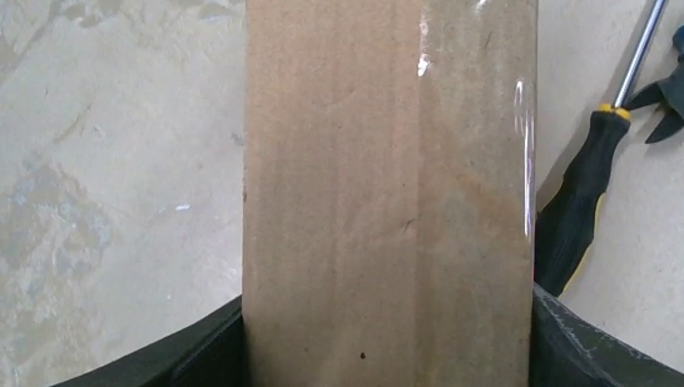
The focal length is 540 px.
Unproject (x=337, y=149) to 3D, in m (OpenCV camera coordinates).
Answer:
(0.000, -0.009, 0.112)

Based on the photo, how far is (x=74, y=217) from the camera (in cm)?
36.0

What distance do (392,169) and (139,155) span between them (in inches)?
10.78

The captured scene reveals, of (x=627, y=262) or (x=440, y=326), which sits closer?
(x=440, y=326)

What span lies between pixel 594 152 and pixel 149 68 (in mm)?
262

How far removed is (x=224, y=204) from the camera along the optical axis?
12.99 inches

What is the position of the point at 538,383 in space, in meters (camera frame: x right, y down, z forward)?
(0.040, 0.039, 0.106)

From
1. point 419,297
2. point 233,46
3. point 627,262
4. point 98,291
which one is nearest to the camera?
point 419,297

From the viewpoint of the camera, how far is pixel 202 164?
1.098 feet

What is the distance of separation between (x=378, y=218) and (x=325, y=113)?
0.97 inches

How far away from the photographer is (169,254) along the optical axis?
341 millimetres

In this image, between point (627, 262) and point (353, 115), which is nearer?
point (353, 115)

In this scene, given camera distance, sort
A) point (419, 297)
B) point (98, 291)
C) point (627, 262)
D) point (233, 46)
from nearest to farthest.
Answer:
point (419, 297), point (627, 262), point (233, 46), point (98, 291)

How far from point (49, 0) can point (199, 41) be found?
107 mm

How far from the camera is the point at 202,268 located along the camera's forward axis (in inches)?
13.15

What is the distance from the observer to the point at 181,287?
0.338m

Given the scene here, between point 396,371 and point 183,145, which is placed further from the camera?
point 183,145

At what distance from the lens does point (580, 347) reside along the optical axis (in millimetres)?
90

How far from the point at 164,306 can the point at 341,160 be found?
0.862ft

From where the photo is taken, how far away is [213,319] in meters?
0.113

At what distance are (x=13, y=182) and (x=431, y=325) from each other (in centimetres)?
35.1

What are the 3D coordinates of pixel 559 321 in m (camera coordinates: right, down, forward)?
(0.044, 0.026, 0.104)

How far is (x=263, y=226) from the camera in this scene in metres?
0.119
